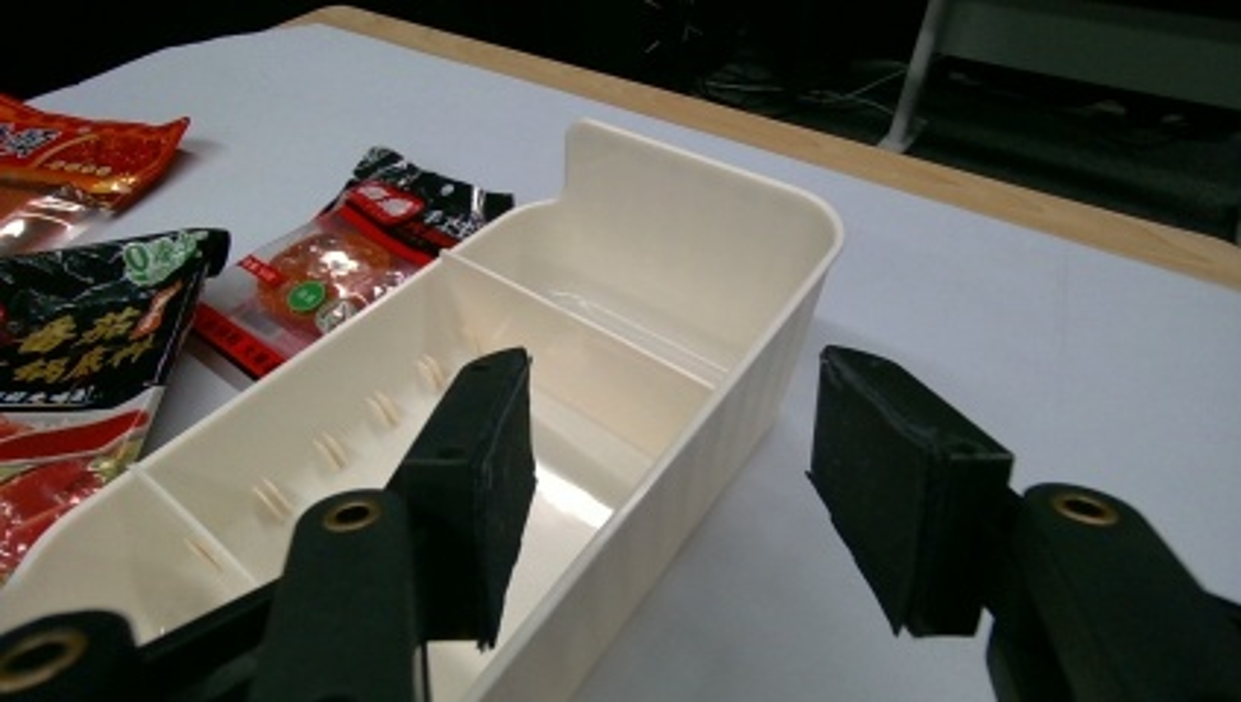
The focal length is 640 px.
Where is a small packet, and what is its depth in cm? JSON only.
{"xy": [402, 212], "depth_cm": 34.9}
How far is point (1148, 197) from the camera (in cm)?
149.6
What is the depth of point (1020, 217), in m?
0.380
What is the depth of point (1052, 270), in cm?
32.0
